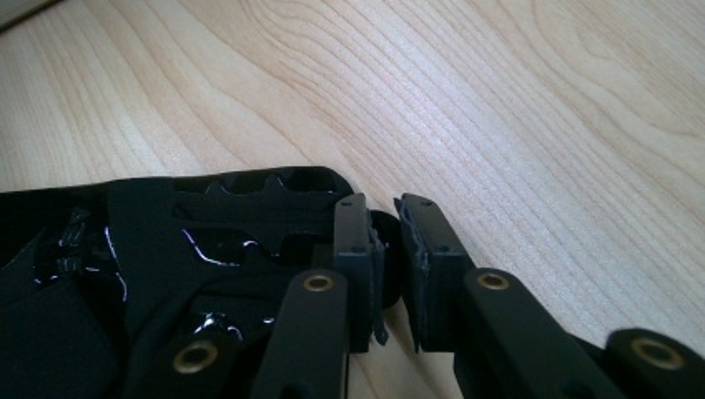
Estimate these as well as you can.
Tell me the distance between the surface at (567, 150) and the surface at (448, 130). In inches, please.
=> 1.5
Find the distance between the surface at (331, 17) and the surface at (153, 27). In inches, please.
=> 3.0
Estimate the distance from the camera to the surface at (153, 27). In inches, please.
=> 6.0
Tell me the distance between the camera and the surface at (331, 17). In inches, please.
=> 5.7
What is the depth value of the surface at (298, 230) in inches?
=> 3.8
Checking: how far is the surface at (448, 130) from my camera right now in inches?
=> 4.9
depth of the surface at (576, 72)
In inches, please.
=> 5.0
